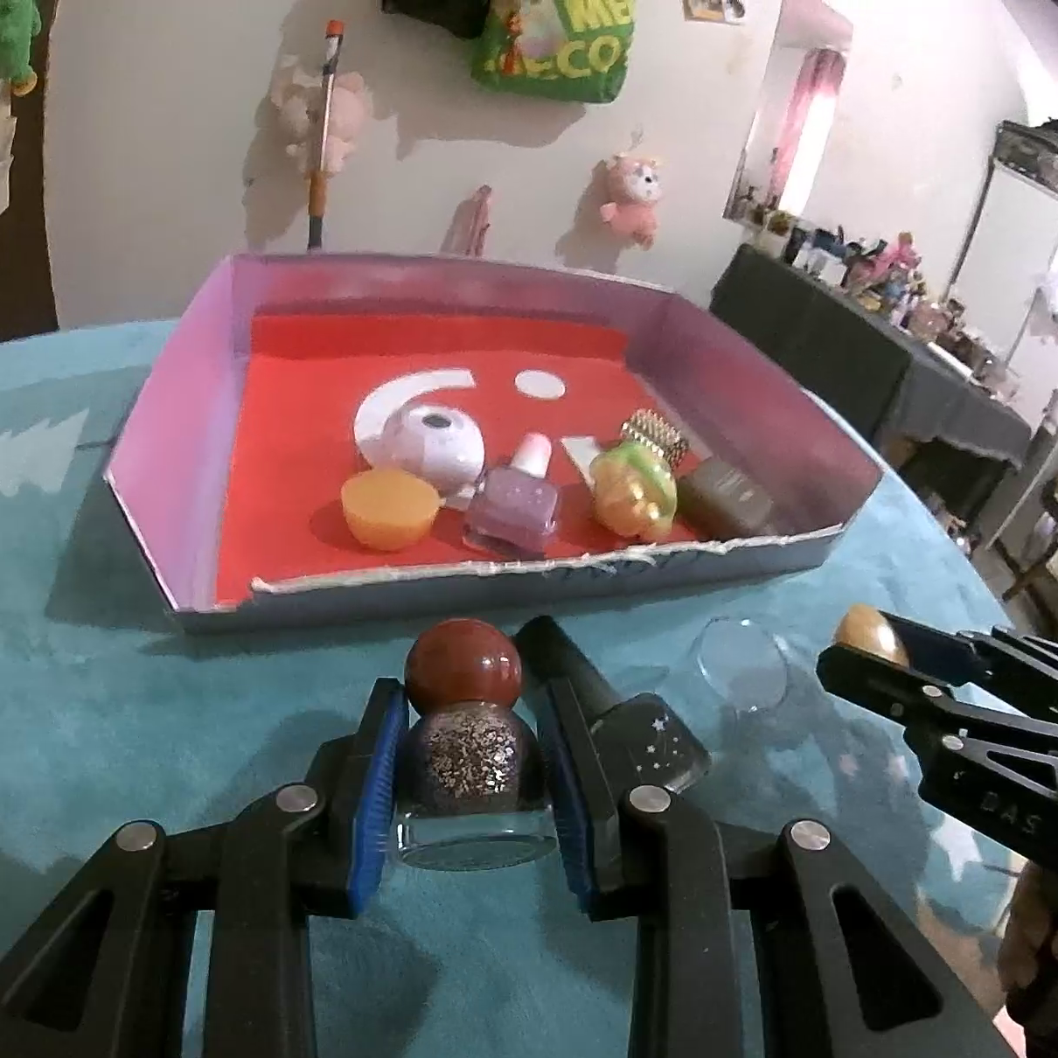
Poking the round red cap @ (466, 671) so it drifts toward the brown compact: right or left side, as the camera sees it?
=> Left.
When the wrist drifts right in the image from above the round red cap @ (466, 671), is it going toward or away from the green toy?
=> Toward.
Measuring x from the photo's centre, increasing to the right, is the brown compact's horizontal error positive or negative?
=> Positive.
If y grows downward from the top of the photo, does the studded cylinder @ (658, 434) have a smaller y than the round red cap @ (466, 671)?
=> Yes.
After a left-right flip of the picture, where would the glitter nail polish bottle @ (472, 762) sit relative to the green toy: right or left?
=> Right.
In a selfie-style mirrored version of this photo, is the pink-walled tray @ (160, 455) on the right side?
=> Yes.
